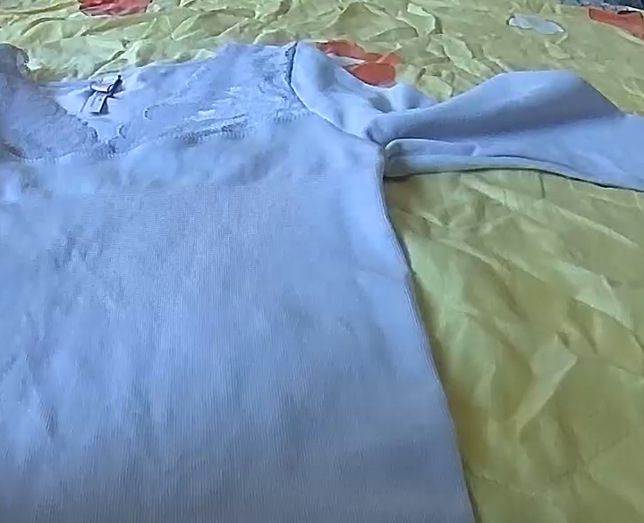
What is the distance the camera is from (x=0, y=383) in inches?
8.60

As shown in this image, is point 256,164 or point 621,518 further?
point 256,164

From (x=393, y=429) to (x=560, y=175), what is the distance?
0.732 feet

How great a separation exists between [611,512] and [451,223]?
164 millimetres

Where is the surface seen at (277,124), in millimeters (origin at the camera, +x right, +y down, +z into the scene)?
(-24, -81, 390)

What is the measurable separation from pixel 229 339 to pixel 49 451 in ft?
0.252

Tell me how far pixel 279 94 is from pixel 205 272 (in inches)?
7.74

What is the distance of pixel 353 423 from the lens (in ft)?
0.690

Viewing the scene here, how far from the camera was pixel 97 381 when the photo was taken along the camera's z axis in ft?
0.729

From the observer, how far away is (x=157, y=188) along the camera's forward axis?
0.332 meters

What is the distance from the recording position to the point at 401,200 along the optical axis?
0.331m

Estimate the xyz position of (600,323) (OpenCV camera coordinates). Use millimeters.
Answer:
(118, 22, 262)

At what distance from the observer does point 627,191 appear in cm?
36.1

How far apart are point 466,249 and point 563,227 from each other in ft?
0.210

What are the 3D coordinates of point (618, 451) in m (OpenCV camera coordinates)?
(0.105, 0.060, 0.208)

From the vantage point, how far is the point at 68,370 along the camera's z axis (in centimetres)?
22.5

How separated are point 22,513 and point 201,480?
56 millimetres

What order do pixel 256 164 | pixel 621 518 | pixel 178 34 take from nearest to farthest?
pixel 621 518 < pixel 256 164 < pixel 178 34

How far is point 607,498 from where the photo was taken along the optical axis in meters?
0.192

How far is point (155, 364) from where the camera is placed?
0.230 m

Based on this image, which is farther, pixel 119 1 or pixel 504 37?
pixel 119 1

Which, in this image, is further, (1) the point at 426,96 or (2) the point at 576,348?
(1) the point at 426,96

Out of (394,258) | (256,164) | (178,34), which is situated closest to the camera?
(394,258)
